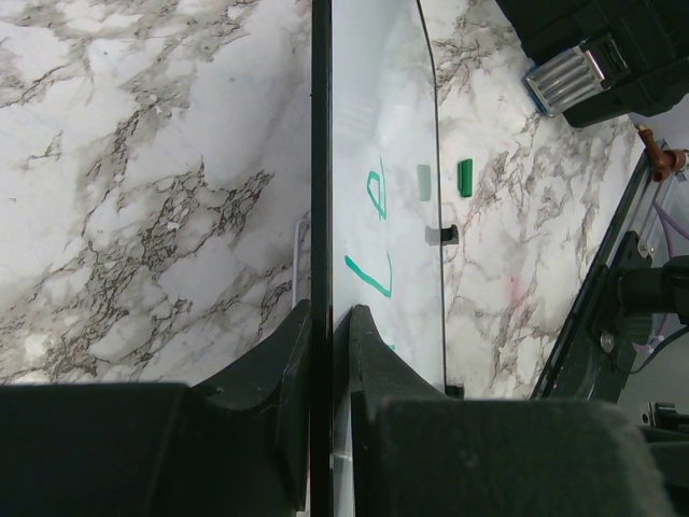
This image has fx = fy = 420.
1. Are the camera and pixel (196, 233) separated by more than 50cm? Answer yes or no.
No
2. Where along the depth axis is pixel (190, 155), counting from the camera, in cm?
31cm
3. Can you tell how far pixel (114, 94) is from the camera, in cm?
29cm
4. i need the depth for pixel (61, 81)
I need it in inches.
11in
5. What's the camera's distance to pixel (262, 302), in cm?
33cm
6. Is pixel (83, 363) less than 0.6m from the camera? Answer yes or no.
Yes
